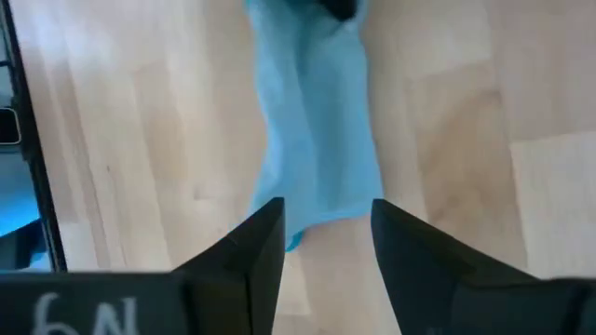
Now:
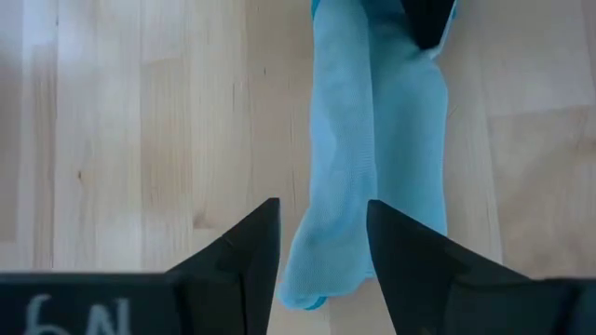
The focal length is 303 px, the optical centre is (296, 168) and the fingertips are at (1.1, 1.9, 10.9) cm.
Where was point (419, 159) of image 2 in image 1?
[347, 124]
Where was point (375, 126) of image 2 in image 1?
[306, 102]
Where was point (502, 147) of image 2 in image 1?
[419, 104]
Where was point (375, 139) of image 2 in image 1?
[308, 113]
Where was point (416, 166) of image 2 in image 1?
[345, 130]
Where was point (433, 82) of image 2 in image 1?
[351, 54]
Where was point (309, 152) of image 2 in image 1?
[264, 129]
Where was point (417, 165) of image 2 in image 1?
[346, 129]
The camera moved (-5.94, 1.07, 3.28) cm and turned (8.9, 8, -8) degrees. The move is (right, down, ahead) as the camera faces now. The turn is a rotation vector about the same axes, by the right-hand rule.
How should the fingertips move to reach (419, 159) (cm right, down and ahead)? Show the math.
Same point in image 1: (347, 124)
Lens distortion: small
With the camera's turn undone = (347, 124) rotated by (-8.9, -8, 8) degrees = (306, 176)
Shift in x = 306 − 419 = -113 px
Pixels from centre = 306 − 296 = 10 px
Depth = (focal length × move right − pixels from centre × move ahead) / shift = (303 × (-5.94) − 10 × 3.28) / (-113) = (-1799.82 − 32.8) / (-113) = -1832.62 / (-113) = 16.2 cm
Right of the camera = (x − centre x) × depth / focal length = (419 − 296) × 16.2 / 303 = 6.6 cm
Down from the camera = (y − centre y) × depth / focal length = (159 − 168) × 16.2 / 303 = -0.5 cm
From the fingertips = (right, down, depth) − fingertips = (6.6, -0.5, 16.2) − (1.1, 1.9, 10.9) = (5.5, -2.4, 5.3) cm
Between the fingers? no
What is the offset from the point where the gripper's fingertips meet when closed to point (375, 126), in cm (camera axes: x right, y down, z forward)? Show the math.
Same point in image 1: (306, 102)
Lens distortion: small
With the camera's turn undone = (306, 102) rotated by (-8.9, -8, 8) degrees = (270, 149)
Shift in x = 270 − 375 = -105 px
Pixels from centre = 270 − 296 = -26 px
Depth = (focal length × move right − pixels from centre × move ahead) / shift = (303 × (-5.94) − (-26) × 3.28) / (-105) = (-1799.82 − (-85.28)) / (-105) = -1714.54 / (-105) = 16.3 cm
Right of the camera = (x − centre x) × depth / focal length = (375 − 296) × 16.3 / 303 = 4.2 cm
Down from the camera = (y − centre y) × depth / focal length = (126 − 168) × 16.3 / 303 = -2.3 cm
From the fingertips = (right, down, depth) − fingertips = (4.2, -2.3, 16.3) − (1.1, 1.9, 10.9) = (3.1, -4.2, 5.4) cm
Between the fingers? no
